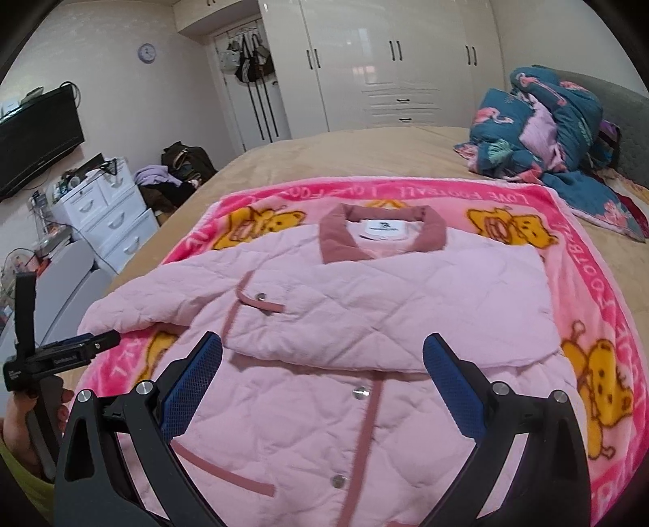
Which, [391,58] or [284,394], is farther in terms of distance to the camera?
[391,58]

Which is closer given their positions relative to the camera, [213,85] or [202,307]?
[202,307]

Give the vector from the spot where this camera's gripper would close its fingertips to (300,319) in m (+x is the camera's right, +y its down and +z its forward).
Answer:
(-0.028, 0.027, 0.163)

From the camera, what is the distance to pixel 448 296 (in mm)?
270

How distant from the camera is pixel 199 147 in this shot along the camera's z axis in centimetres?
192.3

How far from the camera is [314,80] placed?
193.1 cm

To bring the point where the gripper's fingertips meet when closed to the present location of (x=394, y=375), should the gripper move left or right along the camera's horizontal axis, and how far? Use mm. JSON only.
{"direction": "right", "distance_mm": 75}

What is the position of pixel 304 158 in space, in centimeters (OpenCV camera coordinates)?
(-8.5, -49.2, 106.0)

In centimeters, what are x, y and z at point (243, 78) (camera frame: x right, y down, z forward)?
(-98.4, -233.1, 233.3)

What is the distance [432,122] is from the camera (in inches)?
80.89

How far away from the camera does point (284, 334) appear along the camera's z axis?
0.910 ft

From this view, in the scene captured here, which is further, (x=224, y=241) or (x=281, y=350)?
(x=224, y=241)

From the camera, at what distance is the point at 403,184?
630 millimetres

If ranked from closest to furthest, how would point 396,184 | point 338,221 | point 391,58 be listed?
point 338,221 → point 396,184 → point 391,58

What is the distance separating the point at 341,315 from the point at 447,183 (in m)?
0.543

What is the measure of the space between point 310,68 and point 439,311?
2543 millimetres

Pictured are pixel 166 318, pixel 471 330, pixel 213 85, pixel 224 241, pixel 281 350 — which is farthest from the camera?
pixel 213 85

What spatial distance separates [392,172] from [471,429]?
2.677ft

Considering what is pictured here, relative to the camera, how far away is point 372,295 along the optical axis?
0.970 feet

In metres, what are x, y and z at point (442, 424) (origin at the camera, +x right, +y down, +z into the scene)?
(0.116, 0.153, 0.185)

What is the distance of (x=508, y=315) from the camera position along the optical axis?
0.230 metres

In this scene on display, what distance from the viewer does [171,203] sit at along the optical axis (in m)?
1.412

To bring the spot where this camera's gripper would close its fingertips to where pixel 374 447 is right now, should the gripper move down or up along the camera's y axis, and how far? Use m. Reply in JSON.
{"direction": "down", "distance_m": 0.133}

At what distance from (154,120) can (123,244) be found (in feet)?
4.433

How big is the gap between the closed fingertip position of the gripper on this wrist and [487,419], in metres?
0.091

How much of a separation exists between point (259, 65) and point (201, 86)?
0.749 meters

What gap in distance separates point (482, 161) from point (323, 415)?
0.814 m
